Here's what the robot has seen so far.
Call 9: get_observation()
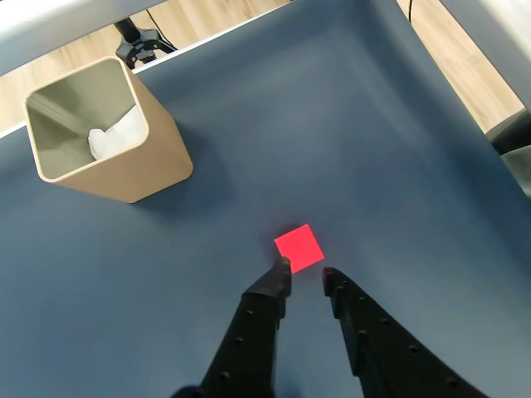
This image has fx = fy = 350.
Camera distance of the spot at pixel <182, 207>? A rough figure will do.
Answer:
Around 24 centimeters
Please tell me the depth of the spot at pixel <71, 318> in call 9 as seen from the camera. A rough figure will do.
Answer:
Around 23 centimeters
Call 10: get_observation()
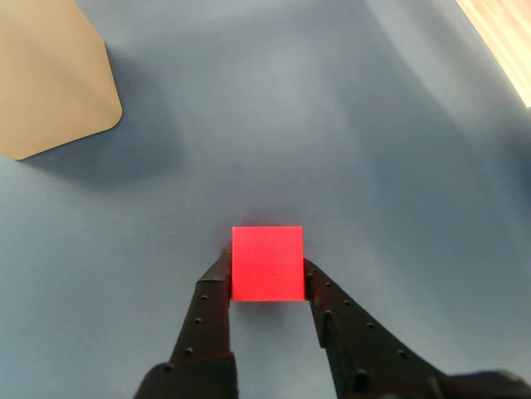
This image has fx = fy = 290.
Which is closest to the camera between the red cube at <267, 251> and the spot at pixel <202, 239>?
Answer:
The red cube at <267, 251>
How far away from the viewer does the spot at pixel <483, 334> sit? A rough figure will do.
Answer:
Around 16 centimeters
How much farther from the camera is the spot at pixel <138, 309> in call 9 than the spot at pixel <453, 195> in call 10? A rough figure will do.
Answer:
4 centimeters
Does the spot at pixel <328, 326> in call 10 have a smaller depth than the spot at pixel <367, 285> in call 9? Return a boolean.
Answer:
True
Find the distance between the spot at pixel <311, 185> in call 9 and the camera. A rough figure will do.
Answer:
Around 24 centimeters
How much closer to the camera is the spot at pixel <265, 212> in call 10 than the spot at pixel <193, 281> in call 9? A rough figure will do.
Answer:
5 centimeters
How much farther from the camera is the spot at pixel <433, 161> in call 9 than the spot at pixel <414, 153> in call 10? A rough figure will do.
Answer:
4 centimeters
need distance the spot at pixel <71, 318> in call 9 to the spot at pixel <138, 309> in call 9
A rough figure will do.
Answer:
Around 4 centimeters
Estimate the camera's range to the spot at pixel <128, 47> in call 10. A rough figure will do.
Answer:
Around 20 centimeters
